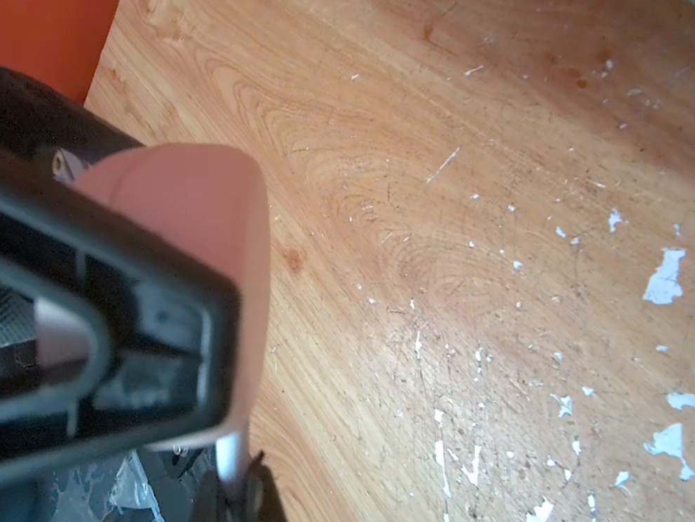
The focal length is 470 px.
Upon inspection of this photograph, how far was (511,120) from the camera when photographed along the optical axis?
23.1 centimetres

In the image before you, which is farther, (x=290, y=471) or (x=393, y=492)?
(x=290, y=471)

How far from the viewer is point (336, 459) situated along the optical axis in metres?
0.282

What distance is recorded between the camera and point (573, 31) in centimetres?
21.7

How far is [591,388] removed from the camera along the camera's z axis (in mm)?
216

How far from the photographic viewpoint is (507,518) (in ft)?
0.763

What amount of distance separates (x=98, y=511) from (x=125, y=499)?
0.057 m

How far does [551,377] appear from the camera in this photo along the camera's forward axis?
0.734 ft

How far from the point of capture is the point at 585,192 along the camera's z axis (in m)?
0.217

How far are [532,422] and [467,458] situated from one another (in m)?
0.034

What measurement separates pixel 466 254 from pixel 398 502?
12.3cm

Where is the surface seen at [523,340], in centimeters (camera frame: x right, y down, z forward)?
(7.1, 3.1, 22.9)

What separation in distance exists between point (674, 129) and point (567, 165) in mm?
34

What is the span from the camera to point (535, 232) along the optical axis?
22.6cm

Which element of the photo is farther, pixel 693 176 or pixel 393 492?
pixel 393 492

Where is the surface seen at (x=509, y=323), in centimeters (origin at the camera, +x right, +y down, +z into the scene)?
(6.7, 2.4, 23.2)

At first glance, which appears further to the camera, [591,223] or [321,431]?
[321,431]
